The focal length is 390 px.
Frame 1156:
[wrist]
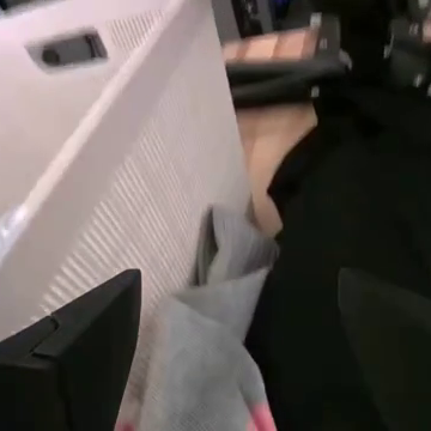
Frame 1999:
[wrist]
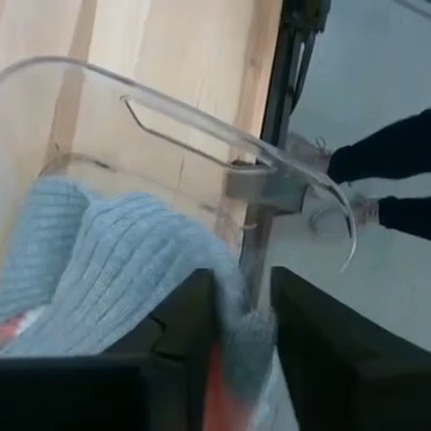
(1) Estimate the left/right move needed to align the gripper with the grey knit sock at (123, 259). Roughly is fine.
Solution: left by 40mm
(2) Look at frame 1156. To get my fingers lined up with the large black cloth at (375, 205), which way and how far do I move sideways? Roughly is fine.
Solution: right by 113mm
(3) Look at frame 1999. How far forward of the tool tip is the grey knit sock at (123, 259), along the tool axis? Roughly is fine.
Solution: about 27mm
